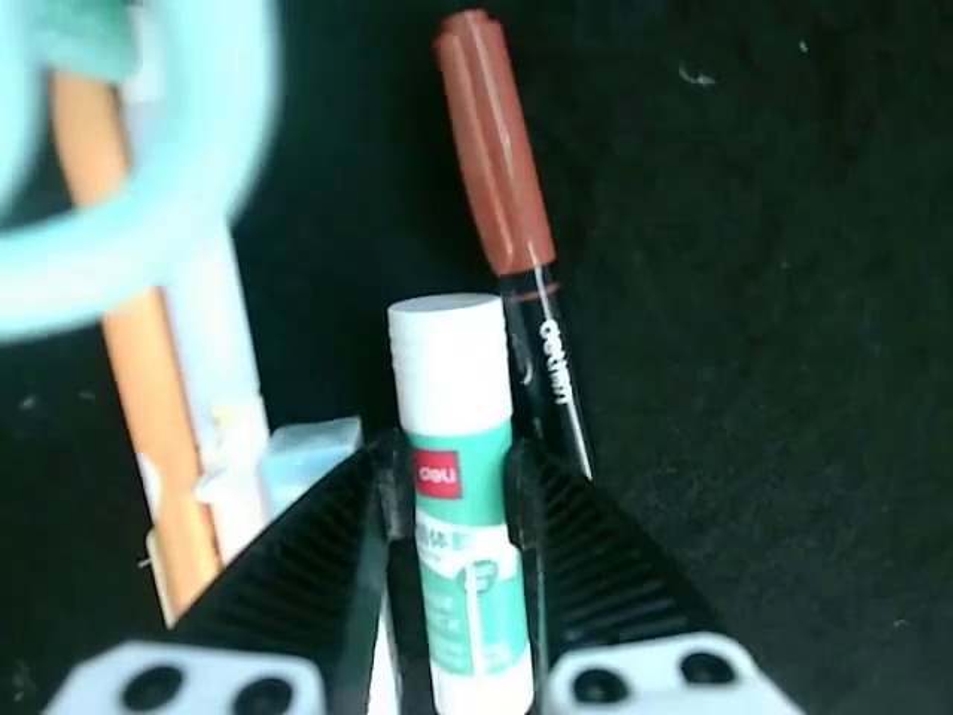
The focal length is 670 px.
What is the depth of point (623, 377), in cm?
13.7
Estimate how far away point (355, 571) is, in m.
0.096
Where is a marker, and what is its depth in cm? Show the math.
Pixel: (495, 152)
Edge pixels: (486, 253), (552, 239)
Apparent size = √((552 − 486)² + (253 − 239)²) = 67 px
Physical size ≈ 1.2 cm
Depth = focal length × physical size ÷ apparent size = 670 × 1.2 ÷ 67 = 12.0 cm
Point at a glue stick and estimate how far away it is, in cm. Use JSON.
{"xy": [448, 338], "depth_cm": 12.2}
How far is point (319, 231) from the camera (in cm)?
12.6
